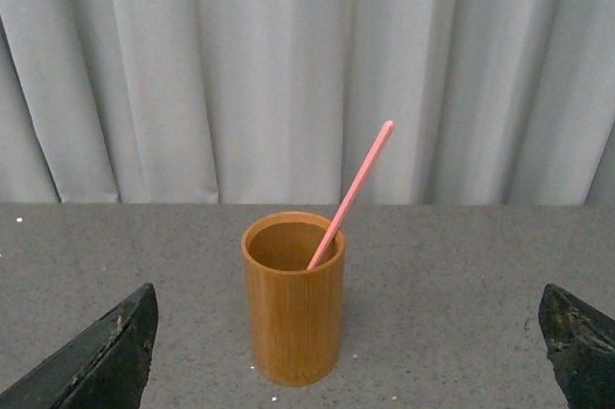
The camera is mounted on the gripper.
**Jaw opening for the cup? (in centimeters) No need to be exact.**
Somewhere near 7 cm.

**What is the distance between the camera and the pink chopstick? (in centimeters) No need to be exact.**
That's 36 cm.

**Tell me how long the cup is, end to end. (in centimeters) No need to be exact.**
Approximately 15 cm.

